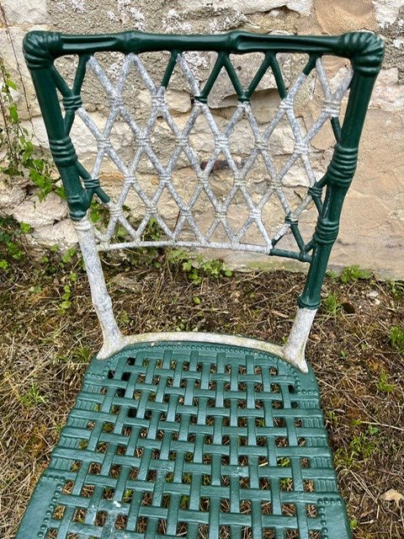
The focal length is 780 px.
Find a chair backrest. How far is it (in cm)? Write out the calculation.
Position in the image: (193, 162)
Endpoints: (44, 117), (354, 162)
Size in the image = √((354 − 44)² + (162 − 117)²) = 313 px
True size ≈ 40.0 cm
Depth = focal length × true size ÷ size in the image = 780 × 40.0 ÷ 313 = 99.7 cm
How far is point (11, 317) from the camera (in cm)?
137.4
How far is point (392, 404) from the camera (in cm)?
123.5
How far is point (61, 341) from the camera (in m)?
1.33
